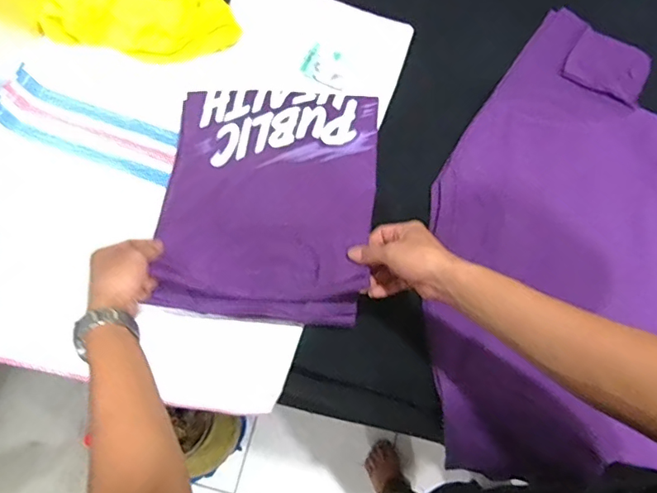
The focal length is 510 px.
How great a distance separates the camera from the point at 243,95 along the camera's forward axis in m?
0.74

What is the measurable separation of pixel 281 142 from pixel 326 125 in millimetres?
70

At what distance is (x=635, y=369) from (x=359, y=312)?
0.32 meters

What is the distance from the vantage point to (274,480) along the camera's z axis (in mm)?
1343

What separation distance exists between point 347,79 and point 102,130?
39.6cm

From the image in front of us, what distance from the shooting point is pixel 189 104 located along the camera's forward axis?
29.83 inches

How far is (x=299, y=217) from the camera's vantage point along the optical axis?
65.8cm

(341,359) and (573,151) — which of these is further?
(573,151)

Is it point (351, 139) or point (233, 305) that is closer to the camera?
point (233, 305)

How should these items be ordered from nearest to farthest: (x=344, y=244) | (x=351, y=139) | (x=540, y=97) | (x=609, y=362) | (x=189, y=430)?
(x=609, y=362)
(x=344, y=244)
(x=351, y=139)
(x=540, y=97)
(x=189, y=430)

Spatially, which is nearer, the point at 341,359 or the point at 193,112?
the point at 341,359

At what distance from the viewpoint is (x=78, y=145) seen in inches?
30.45

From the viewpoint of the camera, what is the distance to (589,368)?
1.495 feet

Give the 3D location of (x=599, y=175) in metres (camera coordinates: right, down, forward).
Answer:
(0.410, -0.107, 0.766)

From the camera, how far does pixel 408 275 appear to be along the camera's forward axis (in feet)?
1.82

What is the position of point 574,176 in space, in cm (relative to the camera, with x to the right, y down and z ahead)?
(37.3, -10.6, 76.6)

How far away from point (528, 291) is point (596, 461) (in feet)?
0.88

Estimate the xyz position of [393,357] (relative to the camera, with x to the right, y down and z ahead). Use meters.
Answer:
(0.086, 0.147, 0.669)

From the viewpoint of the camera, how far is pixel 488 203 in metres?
0.74

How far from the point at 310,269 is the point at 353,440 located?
900 mm

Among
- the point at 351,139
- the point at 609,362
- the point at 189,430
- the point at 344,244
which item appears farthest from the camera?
the point at 189,430

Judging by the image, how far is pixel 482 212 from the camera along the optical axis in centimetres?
74.1

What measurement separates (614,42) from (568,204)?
311 mm
